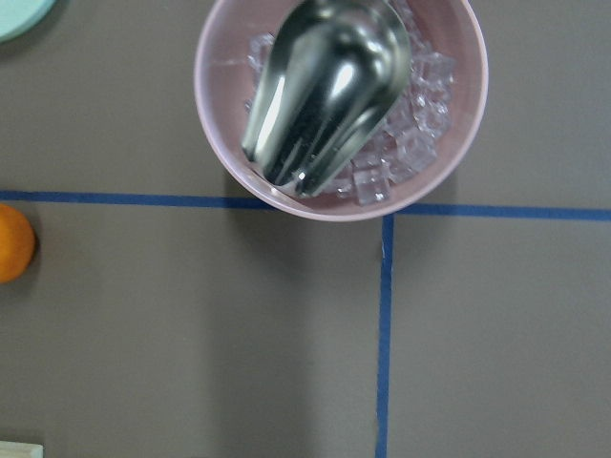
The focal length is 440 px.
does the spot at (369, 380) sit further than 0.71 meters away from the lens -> no
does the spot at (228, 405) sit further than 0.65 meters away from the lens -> no
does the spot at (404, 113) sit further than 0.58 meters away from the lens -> no
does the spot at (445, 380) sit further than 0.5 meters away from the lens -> no
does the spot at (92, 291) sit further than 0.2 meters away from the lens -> yes
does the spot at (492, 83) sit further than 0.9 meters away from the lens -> no
